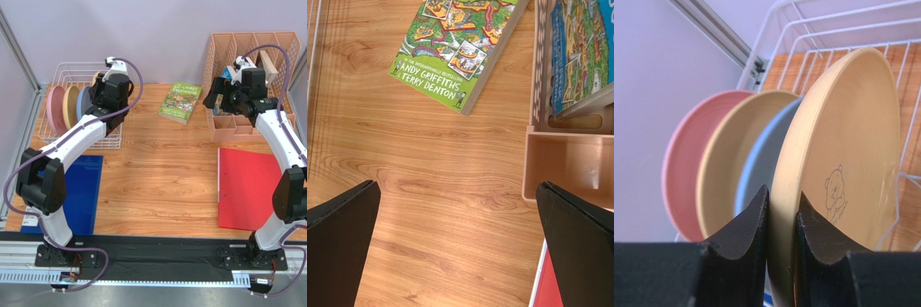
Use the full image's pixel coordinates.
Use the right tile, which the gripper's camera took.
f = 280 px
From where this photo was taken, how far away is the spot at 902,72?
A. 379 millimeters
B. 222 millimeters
A. 379 millimeters
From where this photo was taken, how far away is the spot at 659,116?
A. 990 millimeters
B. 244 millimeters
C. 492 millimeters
C. 492 millimeters
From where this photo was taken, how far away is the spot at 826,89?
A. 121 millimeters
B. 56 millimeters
A. 121 millimeters
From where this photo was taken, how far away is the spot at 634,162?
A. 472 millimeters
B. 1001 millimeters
A. 472 millimeters
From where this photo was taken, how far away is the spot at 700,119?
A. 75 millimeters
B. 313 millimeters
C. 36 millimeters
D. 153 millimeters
B. 313 millimeters
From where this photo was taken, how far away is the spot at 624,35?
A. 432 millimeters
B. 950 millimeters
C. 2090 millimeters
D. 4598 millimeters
A. 432 millimeters
